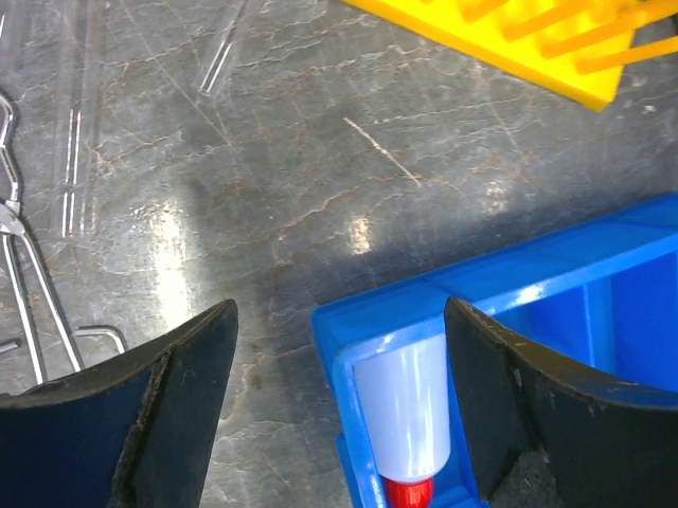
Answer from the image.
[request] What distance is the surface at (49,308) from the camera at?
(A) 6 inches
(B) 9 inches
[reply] (B)
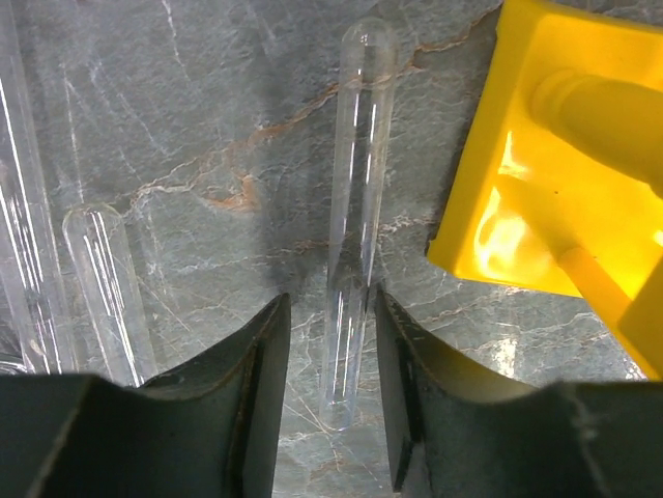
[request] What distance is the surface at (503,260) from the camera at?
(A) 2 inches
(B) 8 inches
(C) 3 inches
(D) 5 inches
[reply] (D)
